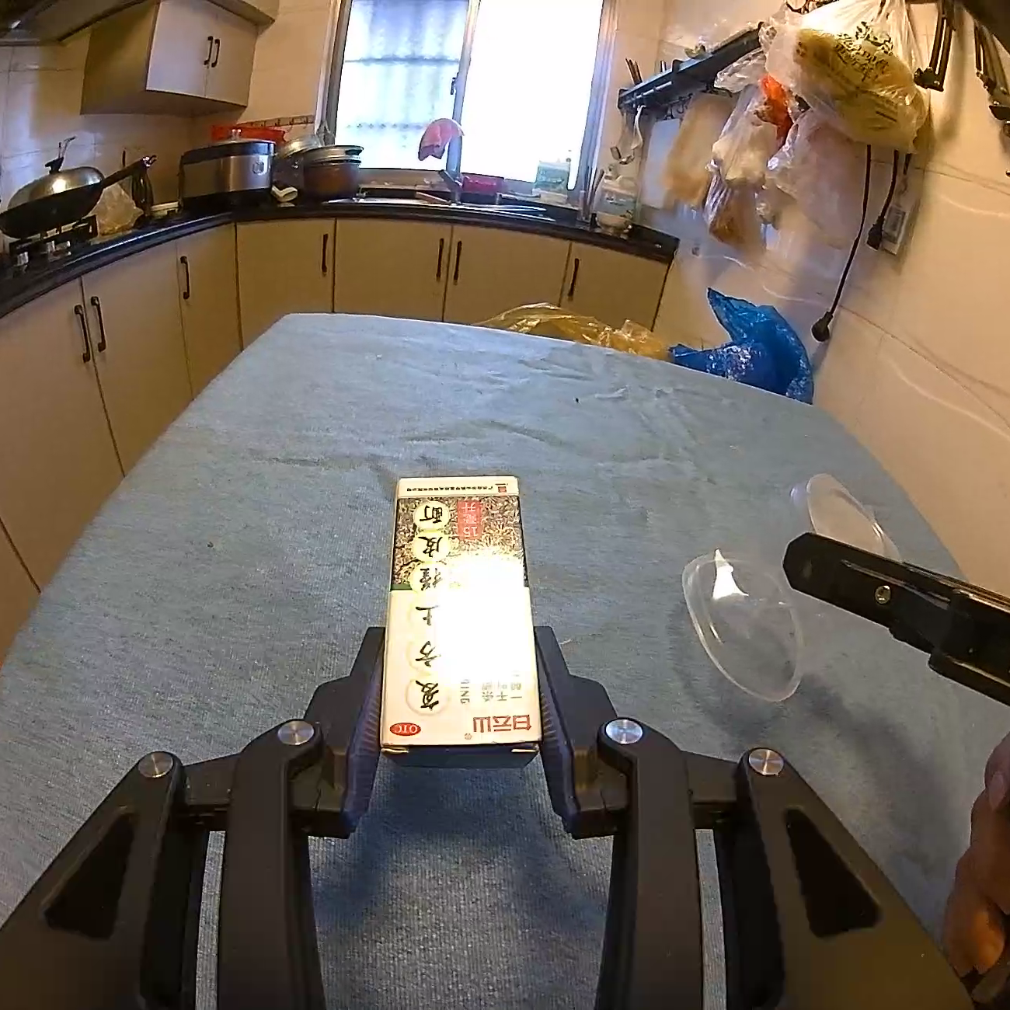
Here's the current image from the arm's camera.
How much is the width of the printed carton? My estimate is 0.035 m.
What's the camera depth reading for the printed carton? 0.111 m, roughly.
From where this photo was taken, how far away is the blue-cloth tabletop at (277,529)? 0.216 m from the camera.
